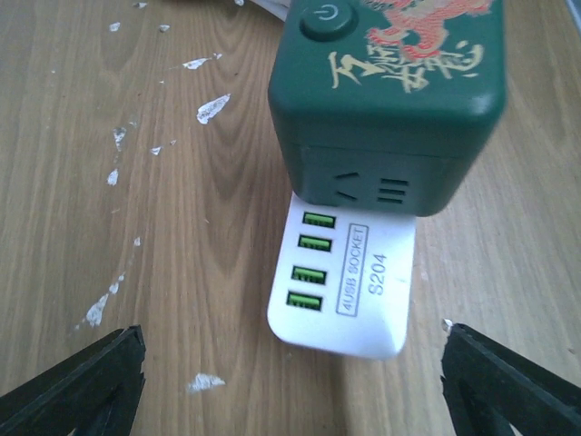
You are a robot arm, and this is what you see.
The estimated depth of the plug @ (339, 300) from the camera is 12.6 centimetres.
